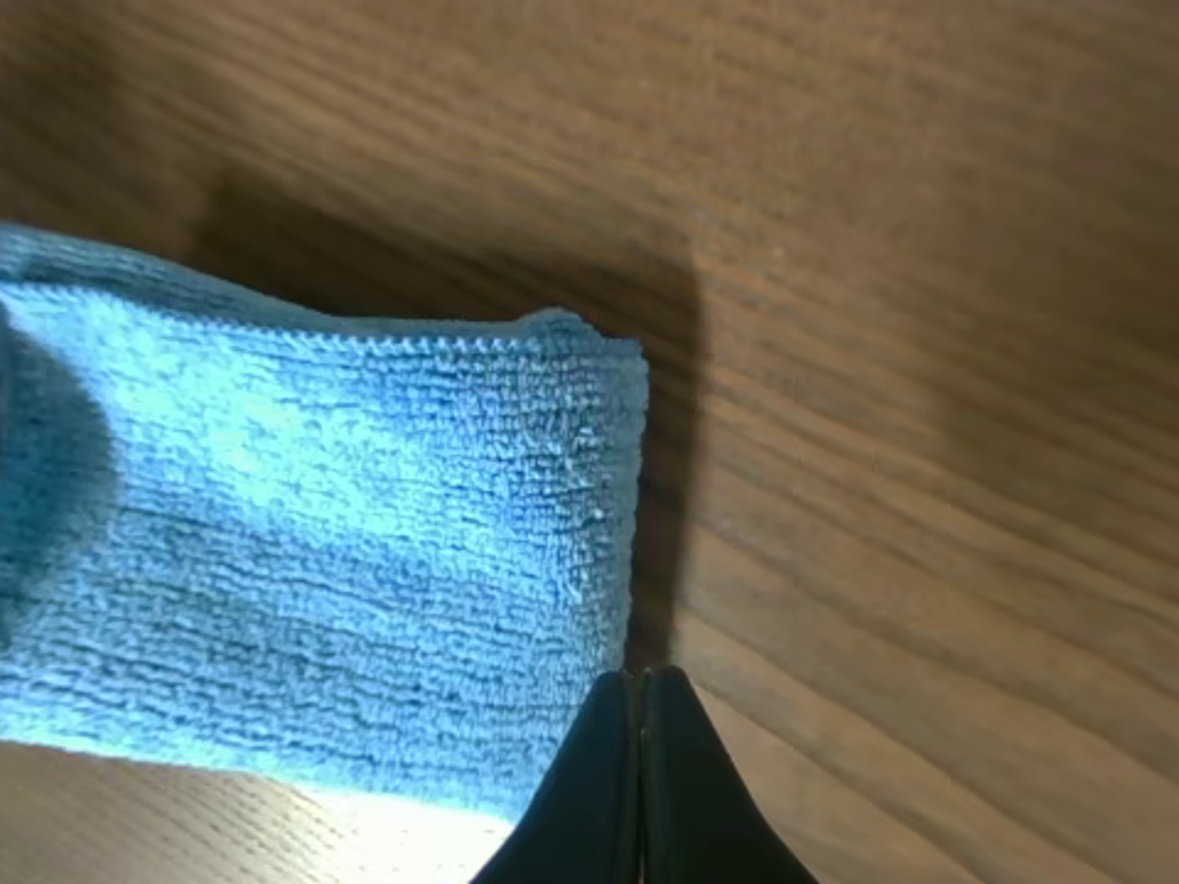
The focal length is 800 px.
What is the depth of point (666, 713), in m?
0.08
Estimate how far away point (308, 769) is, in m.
0.16
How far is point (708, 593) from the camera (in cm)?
18.0
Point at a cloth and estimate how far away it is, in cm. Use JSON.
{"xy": [288, 585], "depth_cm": 16.4}
